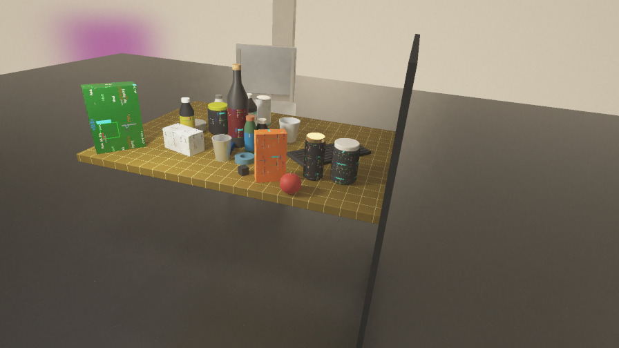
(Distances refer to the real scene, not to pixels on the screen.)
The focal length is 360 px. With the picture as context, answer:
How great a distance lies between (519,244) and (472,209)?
0.38 meters

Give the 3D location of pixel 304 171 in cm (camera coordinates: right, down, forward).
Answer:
(-1.7, -0.8, 116.0)

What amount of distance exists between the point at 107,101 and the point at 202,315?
89.4cm

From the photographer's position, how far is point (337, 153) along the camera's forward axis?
110.5 cm

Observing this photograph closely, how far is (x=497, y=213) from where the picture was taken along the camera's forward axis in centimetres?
232.6

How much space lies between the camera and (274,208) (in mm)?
2208

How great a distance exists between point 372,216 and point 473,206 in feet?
5.46

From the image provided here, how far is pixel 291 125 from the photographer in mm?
1393

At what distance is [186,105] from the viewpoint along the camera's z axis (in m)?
1.34

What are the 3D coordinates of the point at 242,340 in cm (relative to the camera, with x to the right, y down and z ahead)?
(-25.6, 63.7, 137.6)

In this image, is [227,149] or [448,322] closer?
[227,149]

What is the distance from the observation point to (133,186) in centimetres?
234.3

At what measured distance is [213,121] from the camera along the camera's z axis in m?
1.43

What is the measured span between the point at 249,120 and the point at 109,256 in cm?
107.3

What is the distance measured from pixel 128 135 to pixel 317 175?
0.69 meters

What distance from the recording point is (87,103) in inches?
45.41

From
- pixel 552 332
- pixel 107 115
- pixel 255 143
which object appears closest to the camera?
pixel 255 143

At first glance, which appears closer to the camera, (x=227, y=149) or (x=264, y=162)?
(x=264, y=162)

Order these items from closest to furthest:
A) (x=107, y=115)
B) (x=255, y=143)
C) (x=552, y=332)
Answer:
(x=255, y=143) < (x=107, y=115) < (x=552, y=332)

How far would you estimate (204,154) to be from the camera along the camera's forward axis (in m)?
1.29

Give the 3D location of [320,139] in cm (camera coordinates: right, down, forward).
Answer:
(3.3, -10.4, 109.6)

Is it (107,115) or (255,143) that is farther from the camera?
(107,115)

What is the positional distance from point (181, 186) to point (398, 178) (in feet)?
5.07
